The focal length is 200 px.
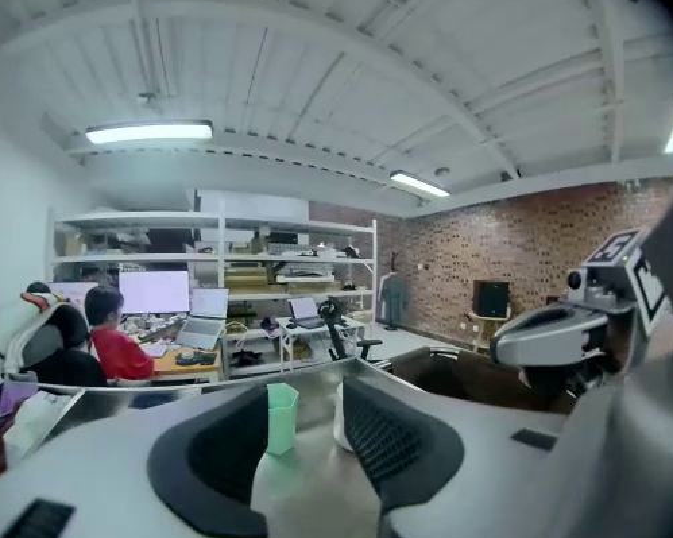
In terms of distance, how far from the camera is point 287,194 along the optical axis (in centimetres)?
283.6

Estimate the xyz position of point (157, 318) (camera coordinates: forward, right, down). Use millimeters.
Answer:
(1207, -1425, 393)

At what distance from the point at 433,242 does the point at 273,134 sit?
3245 millimetres

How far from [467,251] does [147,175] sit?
15.933 feet

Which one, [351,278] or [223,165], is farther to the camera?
[351,278]

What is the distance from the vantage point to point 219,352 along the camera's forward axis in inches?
43.23

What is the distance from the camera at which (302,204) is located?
18.590ft

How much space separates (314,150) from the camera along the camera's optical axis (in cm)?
244.1

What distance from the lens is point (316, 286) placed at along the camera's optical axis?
2.288 metres

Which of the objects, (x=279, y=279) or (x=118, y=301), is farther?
(x=279, y=279)

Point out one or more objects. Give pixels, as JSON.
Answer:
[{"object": "cup", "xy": [282, 418]}]

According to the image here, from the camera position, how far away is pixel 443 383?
0.529 m

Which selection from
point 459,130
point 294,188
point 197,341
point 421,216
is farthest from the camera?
point 421,216

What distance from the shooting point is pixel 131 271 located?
1.124 m

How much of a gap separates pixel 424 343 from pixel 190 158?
4625mm

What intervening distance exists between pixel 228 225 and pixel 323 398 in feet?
7.621

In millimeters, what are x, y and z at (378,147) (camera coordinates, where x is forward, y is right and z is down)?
(2448, 575, -1574)

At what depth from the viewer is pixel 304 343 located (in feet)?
7.812
